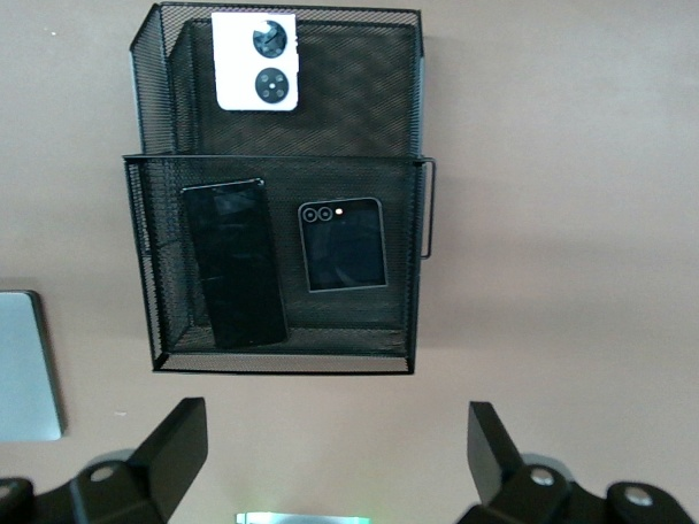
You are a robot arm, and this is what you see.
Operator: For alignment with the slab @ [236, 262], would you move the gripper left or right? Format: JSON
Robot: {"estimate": "left"}
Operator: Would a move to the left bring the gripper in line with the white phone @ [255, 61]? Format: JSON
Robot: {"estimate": true}
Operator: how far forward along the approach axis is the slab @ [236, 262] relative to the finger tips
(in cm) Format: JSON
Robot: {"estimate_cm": 23.8}
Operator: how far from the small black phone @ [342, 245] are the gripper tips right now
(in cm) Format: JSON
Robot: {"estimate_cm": 23.6}
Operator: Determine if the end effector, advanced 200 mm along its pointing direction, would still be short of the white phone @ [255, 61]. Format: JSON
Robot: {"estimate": true}
